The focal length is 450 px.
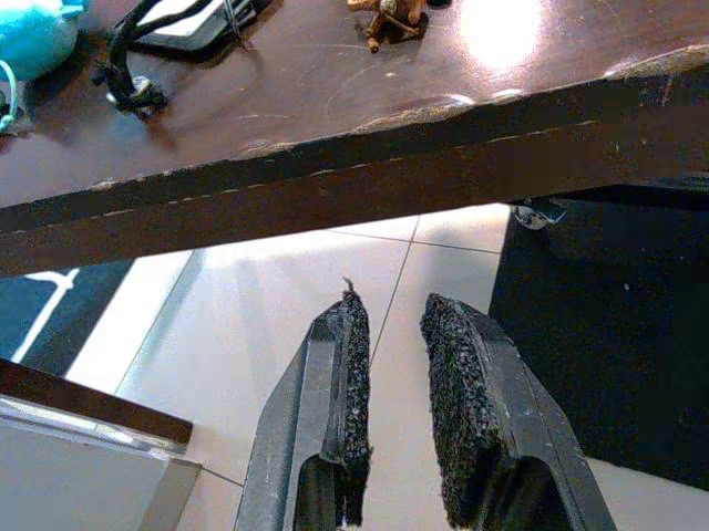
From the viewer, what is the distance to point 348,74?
178 millimetres

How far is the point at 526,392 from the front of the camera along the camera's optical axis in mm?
74

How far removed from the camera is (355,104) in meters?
0.17

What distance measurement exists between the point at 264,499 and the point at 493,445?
0.112 feet

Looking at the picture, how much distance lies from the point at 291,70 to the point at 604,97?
12.4cm

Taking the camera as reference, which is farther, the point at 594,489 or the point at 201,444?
the point at 201,444

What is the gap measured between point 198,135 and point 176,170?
0.02 m

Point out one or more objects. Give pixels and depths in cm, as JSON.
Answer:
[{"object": "brown charm", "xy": [390, 17], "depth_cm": 17.7}]

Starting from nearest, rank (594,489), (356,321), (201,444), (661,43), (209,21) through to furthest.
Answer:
(594,489) → (356,321) → (661,43) → (209,21) → (201,444)

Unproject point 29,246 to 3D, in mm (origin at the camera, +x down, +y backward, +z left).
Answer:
(-7, -235, 173)

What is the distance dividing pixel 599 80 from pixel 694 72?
2.8cm

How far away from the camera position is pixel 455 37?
17.0 cm

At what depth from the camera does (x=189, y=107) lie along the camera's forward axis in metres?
0.20

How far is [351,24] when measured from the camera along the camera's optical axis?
19.5 centimetres

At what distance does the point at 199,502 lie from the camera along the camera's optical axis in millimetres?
835

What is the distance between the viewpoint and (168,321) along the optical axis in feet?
3.66

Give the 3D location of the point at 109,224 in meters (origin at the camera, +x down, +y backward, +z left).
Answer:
(-0.017, -0.214, 0.119)

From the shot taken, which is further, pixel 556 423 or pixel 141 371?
pixel 141 371
